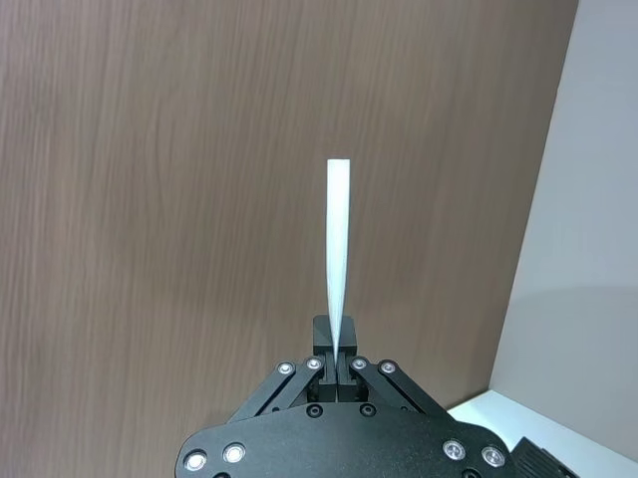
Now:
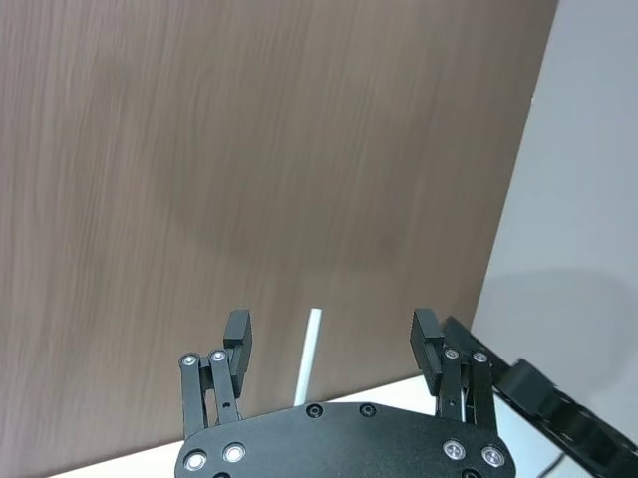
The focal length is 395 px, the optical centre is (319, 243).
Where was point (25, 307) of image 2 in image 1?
out of view
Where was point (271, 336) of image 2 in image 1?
hidden
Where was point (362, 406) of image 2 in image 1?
on the gripper
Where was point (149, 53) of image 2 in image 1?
[85, 67]
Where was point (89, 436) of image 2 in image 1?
out of view
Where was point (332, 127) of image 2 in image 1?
[333, 142]
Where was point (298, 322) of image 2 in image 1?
hidden
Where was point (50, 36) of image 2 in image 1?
out of view
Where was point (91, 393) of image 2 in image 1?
out of view
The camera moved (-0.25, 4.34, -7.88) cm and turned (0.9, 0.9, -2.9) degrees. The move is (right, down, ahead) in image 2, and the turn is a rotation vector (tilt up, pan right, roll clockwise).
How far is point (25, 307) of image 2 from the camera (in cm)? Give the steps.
In image 1: out of view, so can't triangulate
Depth: about 29.7 cm
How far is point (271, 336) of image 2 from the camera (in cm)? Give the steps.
In image 1: hidden, so can't triangulate
Depth: about 45.9 cm
